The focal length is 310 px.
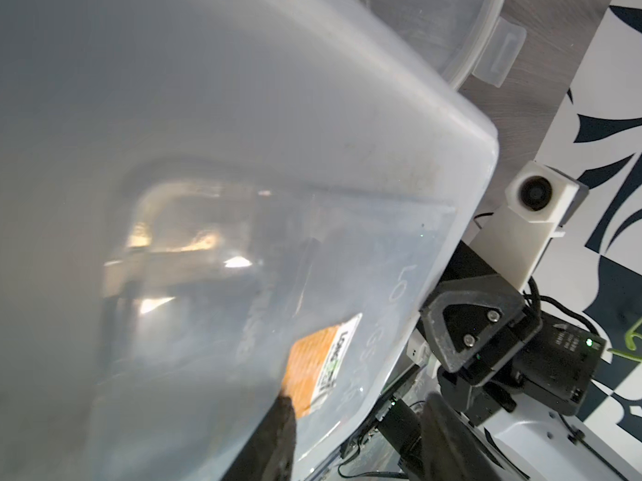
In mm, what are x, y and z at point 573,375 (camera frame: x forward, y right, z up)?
(209, 184, -92)

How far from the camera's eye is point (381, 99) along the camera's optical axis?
0.066 m

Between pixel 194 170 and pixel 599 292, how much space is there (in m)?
0.694

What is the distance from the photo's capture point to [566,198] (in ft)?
0.557

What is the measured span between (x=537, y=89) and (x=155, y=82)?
44.0 centimetres

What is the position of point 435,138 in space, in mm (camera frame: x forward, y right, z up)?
(82, 32, 26)

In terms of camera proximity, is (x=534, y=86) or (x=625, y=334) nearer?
(x=534, y=86)

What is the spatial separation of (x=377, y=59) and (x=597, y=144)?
2.004 ft

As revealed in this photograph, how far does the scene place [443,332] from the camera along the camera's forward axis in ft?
0.533

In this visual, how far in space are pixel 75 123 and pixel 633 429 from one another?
0.837 m

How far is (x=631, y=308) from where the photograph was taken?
478 mm

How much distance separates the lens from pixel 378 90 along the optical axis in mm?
64

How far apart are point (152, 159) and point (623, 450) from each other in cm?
86.0

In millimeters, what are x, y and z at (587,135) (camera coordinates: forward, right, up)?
(472, 444, 164)

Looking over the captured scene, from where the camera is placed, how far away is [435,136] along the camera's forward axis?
0.082 m

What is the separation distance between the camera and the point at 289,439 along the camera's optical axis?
3.57 inches

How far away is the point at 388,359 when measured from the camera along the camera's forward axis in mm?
161

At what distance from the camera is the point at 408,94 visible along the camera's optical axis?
7.0 centimetres

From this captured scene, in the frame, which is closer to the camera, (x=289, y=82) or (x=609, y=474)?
(x=289, y=82)

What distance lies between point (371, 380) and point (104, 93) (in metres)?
0.154

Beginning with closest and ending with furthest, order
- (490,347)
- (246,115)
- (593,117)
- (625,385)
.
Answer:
(246,115), (490,347), (593,117), (625,385)

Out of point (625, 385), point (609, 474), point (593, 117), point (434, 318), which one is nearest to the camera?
point (434, 318)
